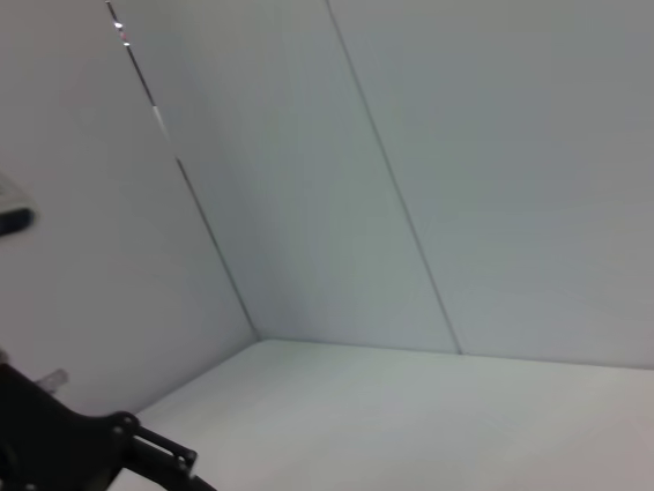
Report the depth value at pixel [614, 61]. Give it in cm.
40.2
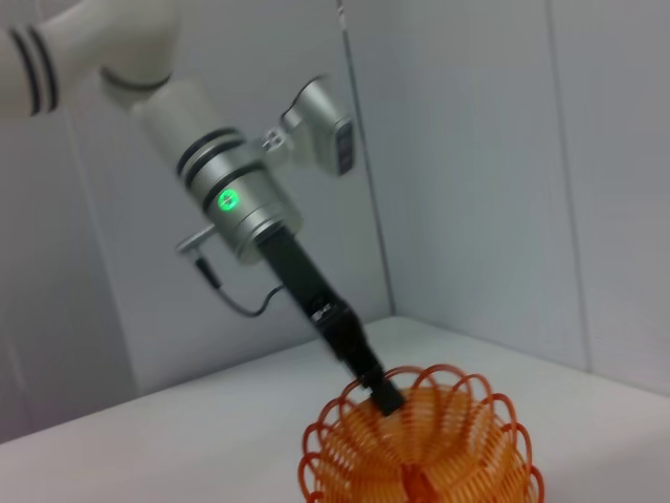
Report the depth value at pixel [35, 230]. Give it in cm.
88.6
